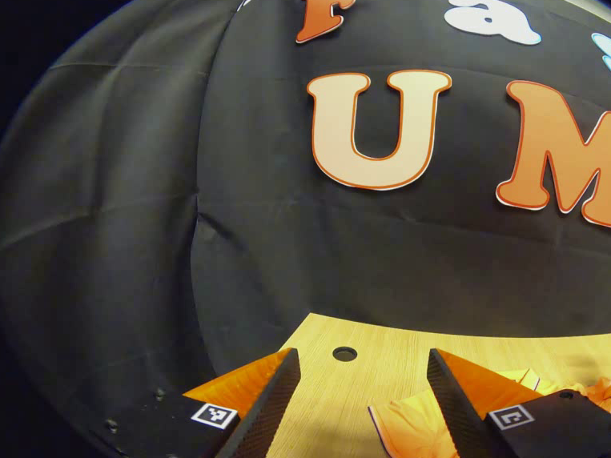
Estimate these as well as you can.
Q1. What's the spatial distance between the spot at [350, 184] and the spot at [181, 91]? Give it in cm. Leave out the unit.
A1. 54.1

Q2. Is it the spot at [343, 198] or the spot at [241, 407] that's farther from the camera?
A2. spot at [343, 198]

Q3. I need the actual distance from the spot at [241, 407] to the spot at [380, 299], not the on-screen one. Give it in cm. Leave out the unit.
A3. 58.9

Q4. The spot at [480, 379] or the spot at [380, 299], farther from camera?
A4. spot at [380, 299]

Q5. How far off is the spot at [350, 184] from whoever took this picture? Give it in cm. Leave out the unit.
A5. 57.8

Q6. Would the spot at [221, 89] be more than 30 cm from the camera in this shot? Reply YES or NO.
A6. YES

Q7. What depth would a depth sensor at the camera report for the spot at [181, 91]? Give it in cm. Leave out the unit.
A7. 52.8

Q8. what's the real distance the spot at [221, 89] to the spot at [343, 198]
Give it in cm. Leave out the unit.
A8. 49.7

